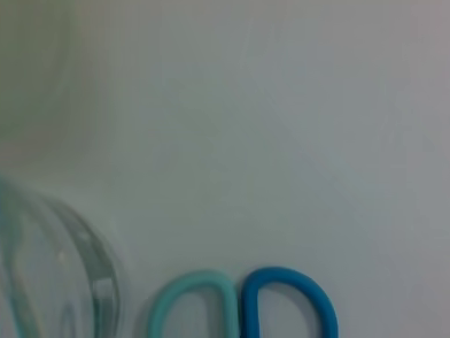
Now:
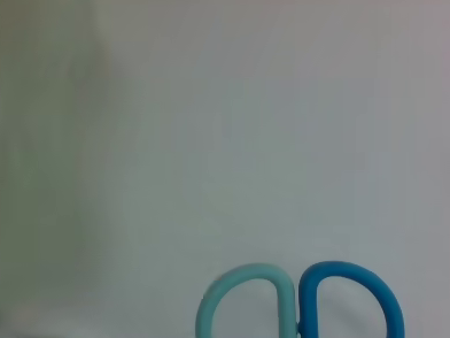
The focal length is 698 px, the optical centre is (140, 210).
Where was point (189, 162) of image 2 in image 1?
[211, 12]
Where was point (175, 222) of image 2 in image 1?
[188, 83]
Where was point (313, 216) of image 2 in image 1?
[351, 86]
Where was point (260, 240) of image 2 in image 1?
[286, 111]
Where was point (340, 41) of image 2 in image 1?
out of view
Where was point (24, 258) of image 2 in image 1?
[7, 113]
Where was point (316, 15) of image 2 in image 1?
out of view
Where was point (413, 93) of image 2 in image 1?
out of view
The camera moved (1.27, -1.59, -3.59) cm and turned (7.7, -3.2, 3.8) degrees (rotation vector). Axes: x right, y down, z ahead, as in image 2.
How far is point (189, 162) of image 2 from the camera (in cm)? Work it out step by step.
Match in image 1: (211, 12)
Lens distortion: small
With the camera's turn undone = (211, 12) rotated by (-7.7, 3.2, -3.8) degrees = (238, 104)
Shift in y = 104 - 162 = -58 px
Pixels from centre = 104 - 210 = -106 px
Depth = (focal length × move down - pixels from centre × move ahead) / shift = (698 × (-1.59) - (-106) × (-3.59)) / (-58) = (-1109.82 - 380.54) / (-58) = -1490.36 / (-58) = 25.7 cm
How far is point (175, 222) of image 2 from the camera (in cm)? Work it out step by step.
Match in image 1: (188, 83)
Lens distortion: small
With the camera's turn undone = (188, 83) rotated by (-7.7, 3.2, -3.8) degrees = (221, 174)
Shift in y = 174 - 222 = -48 px
Pixels from centre = 174 - 210 = -36 px
Depth = (focal length × move down - pixels from centre × move ahead) / shift = (698 × (-1.59) - (-36) × (-3.59)) / (-48) = (-1109.82 - 129.24) / (-48) = -1239.06 / (-48) = 25.8 cm
